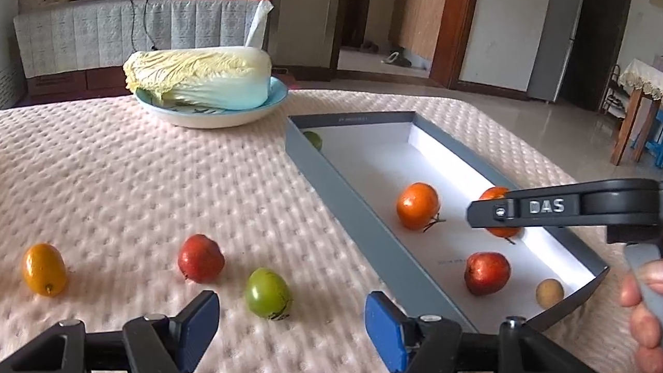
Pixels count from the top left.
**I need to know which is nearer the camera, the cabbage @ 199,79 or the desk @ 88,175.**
The desk

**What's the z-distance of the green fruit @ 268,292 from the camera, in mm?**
227mm

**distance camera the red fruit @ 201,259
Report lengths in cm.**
24.3cm

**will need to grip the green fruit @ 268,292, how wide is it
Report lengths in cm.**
2.8cm

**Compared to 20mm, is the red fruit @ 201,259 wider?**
Yes

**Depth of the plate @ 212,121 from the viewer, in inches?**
16.9in

